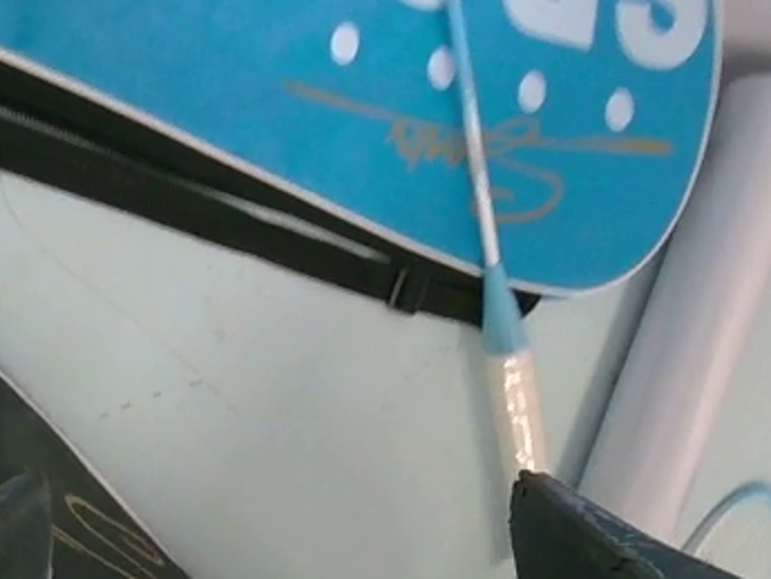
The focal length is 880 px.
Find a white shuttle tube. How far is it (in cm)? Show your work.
Position in the image: (722, 253)
Endpoints: (656, 281), (752, 316)
Apparent size = √((752 - 656)² + (316 - 281)²) = 102 px
True size ≈ 6.4 cm
Distance = focal length × true size / apparent size = 880 × 6.4 / 102 = 55.2 cm
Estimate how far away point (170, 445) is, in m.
0.389
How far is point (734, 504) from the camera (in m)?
0.706
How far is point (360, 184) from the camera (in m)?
0.404
